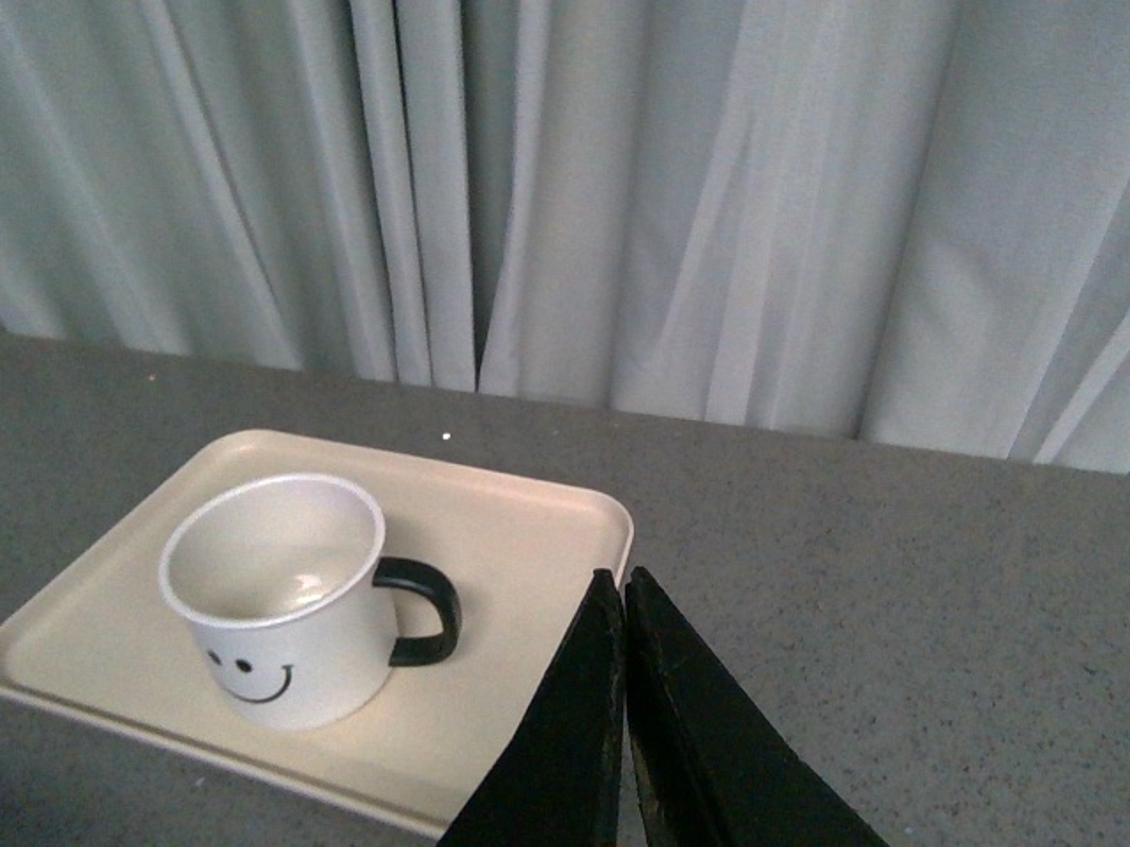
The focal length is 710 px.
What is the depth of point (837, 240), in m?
0.463
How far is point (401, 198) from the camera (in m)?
0.491
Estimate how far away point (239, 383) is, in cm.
60.5
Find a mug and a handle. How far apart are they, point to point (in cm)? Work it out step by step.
Mug: at (265, 572), depth ≈ 35.5 cm
Handle: at (406, 574), depth ≈ 30.6 cm
Gap across the image ≈ 8.4 cm
Depth gap = 35.5 − 30.6 = 4.9 cm
Straight-line distance = √(gap across the image² + depth gap²) = √(8.4² + 4.9²) = 9.7 cm
